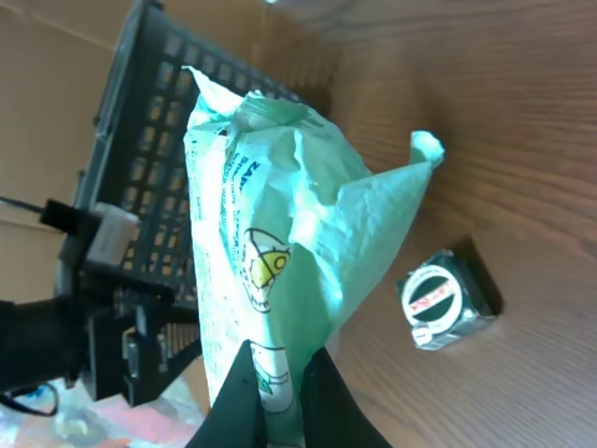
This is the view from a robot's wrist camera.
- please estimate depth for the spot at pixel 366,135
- It's 50.4 centimetres away.
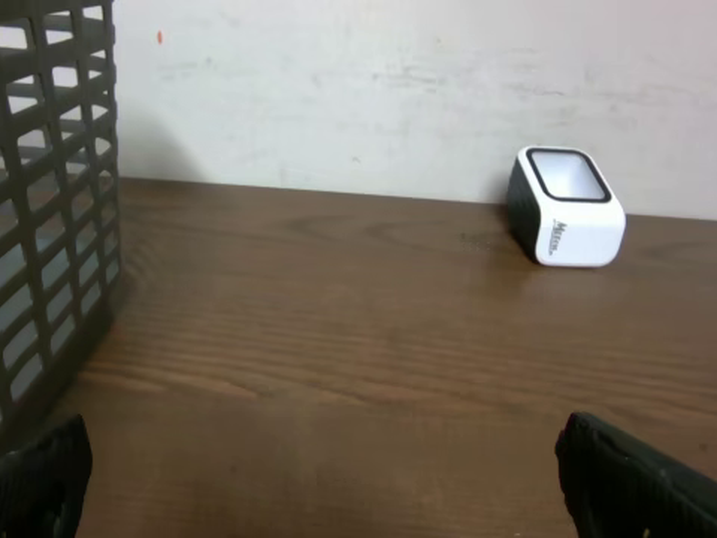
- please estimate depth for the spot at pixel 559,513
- It's 27.4 centimetres away.
